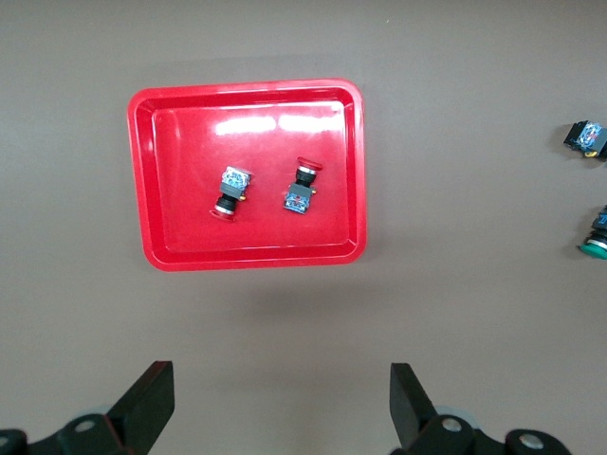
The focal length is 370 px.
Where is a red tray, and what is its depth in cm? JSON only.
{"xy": [191, 132], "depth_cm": 54.2}
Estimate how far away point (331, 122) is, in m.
0.539
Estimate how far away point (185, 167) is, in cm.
55.1
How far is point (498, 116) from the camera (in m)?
0.537
